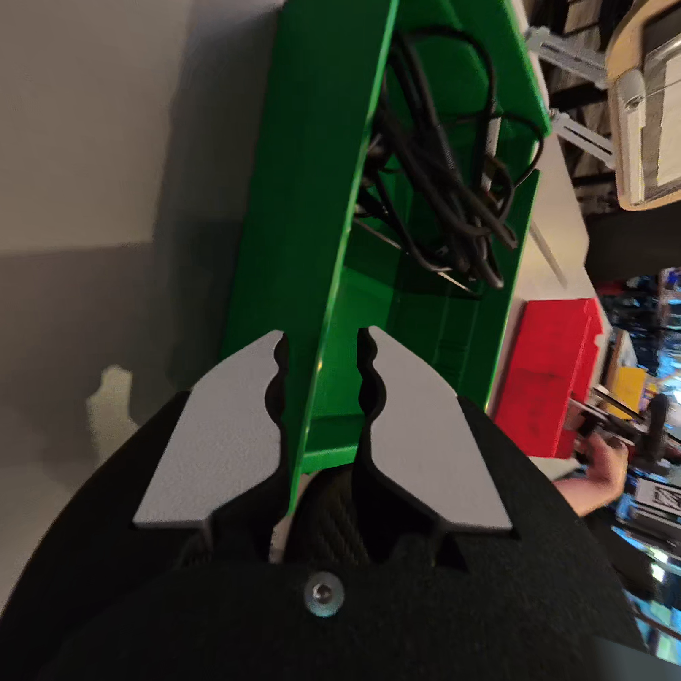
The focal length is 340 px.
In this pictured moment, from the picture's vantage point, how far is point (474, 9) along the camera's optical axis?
8.01 inches

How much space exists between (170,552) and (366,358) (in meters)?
0.078

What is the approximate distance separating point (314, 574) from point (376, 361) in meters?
0.066

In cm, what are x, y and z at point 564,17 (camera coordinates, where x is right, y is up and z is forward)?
(133.2, 192.3, 217.8)

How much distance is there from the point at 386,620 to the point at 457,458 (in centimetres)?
3.8

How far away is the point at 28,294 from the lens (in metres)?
0.145

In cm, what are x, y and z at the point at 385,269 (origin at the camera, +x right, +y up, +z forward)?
(4.1, 6.5, 31.9)

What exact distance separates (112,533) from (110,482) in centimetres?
1.2

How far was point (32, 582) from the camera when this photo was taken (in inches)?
1.97

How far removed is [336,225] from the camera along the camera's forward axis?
0.143 meters

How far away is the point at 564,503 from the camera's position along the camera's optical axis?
0.067 meters

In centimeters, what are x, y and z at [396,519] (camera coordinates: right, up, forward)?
(1.1, -3.6, 6.7)

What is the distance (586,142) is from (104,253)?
1.964 feet

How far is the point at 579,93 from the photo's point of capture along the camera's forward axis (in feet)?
7.435

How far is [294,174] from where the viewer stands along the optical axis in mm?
173

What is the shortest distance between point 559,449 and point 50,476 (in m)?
0.833

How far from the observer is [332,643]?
0.043 meters

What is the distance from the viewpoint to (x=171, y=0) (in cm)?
16.9
